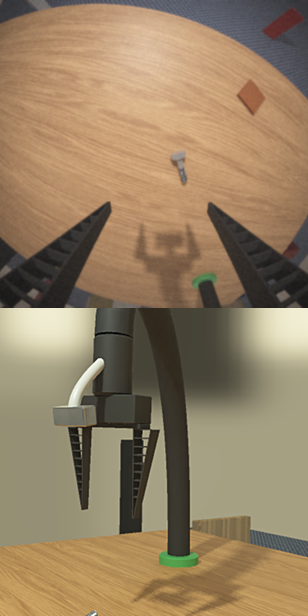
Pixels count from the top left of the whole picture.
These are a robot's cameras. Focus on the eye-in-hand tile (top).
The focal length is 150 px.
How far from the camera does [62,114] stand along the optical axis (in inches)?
10.87

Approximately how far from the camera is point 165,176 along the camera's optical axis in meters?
0.298

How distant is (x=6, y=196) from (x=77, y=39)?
0.547m

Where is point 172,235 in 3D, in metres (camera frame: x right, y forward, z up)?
(0.043, 0.326, -0.202)

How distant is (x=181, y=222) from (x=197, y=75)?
32.7 centimetres

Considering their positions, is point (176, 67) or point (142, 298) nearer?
point (176, 67)

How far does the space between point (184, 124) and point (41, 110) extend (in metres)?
0.337

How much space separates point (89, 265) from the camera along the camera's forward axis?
35.6 cm

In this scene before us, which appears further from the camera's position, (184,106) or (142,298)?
(142,298)

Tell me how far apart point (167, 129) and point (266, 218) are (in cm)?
39.8

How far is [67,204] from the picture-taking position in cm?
31.4

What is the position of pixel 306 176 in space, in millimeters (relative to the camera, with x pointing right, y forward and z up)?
(513, 300, -75)

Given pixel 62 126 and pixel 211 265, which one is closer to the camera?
pixel 62 126

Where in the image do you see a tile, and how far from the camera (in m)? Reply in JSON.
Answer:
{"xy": [251, 96], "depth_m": 0.257}

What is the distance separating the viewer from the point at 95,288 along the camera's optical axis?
388mm

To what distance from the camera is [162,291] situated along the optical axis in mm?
381

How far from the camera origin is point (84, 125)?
0.281 metres

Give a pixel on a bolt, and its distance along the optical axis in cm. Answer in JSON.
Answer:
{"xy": [179, 163], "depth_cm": 27.2}

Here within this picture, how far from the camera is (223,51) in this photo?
248 mm
